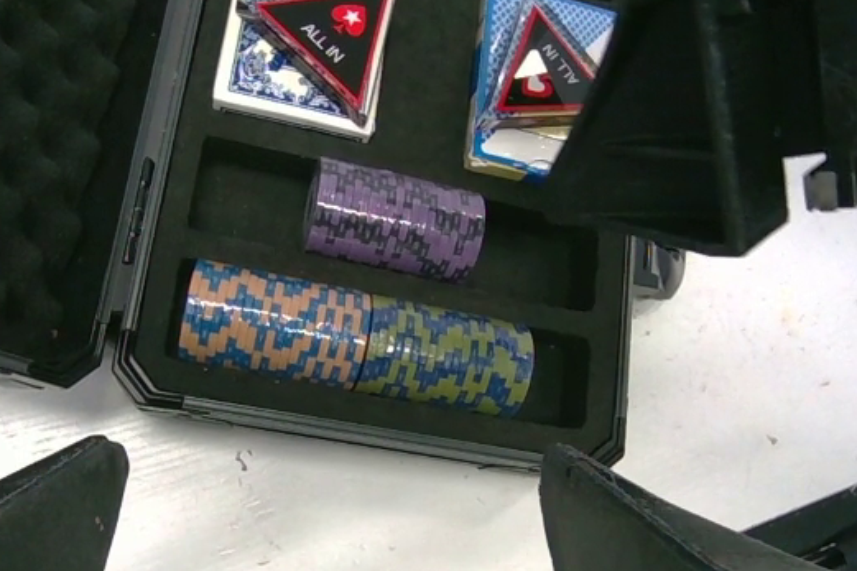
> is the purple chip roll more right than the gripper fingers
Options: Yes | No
Yes
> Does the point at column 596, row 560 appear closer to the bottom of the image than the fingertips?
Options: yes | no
yes
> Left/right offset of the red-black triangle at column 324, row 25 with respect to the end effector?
0.9 centimetres left
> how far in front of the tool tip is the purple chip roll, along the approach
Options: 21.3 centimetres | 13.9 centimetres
13.9 centimetres
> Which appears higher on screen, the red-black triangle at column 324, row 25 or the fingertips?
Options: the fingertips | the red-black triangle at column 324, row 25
the red-black triangle at column 324, row 25
